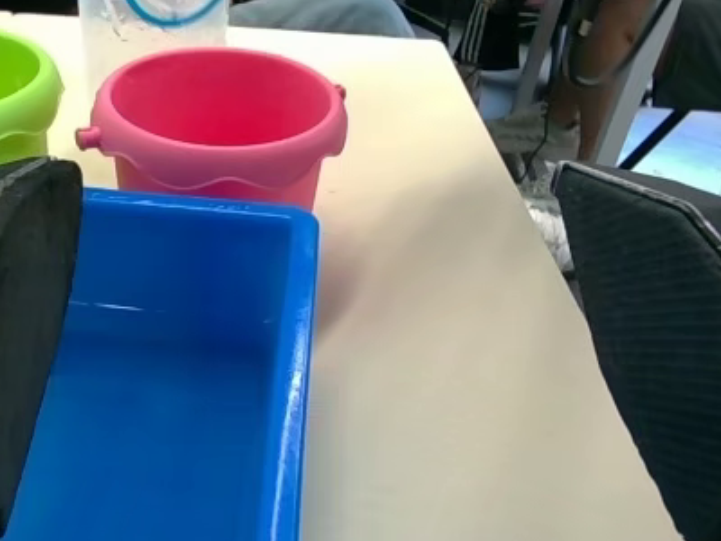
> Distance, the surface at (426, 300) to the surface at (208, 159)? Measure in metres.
0.145
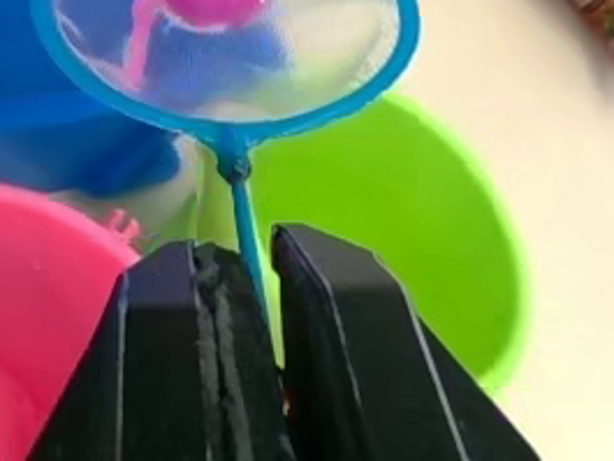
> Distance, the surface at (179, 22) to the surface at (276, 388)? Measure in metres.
0.124
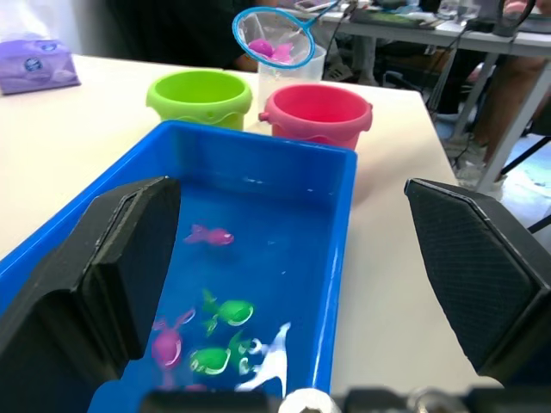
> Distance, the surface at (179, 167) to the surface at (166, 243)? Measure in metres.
0.292
